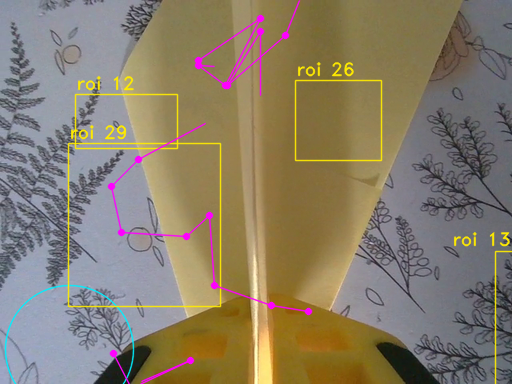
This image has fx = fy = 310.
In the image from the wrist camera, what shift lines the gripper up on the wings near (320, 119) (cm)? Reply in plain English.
1.9 cm right and 5.0 cm up to line up with the wings near (320, 119).

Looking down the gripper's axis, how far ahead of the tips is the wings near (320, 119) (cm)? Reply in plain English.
3.0 cm forward.

